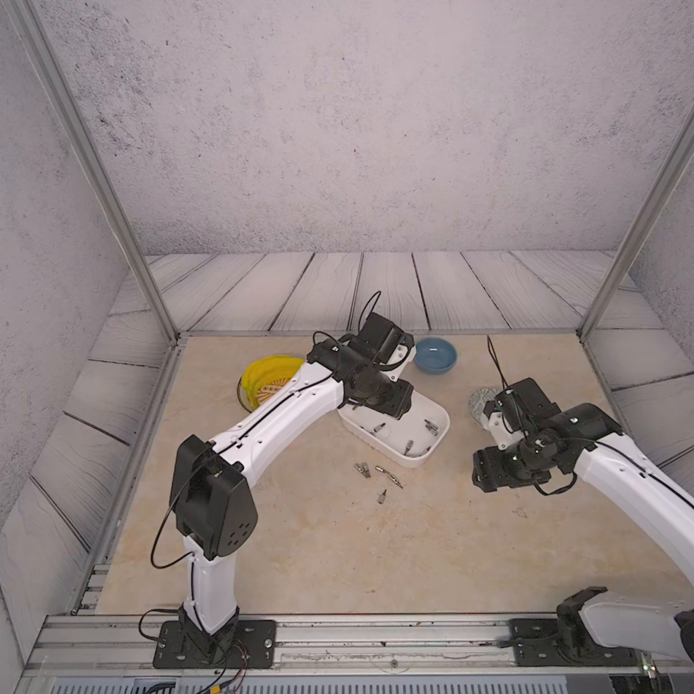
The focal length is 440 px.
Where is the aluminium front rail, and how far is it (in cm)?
(314, 656), 73.6 cm
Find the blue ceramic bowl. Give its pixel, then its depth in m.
(432, 356), 1.161 m
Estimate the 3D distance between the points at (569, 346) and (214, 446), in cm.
105.5
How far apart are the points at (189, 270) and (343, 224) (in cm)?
41.4
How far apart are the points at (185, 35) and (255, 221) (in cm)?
35.7
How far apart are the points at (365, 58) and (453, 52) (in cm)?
15.4
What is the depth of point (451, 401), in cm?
107.2
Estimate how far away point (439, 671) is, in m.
0.724
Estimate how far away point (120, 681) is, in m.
0.716
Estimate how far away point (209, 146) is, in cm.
88.9
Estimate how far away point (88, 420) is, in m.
0.884
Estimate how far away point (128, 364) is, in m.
1.052
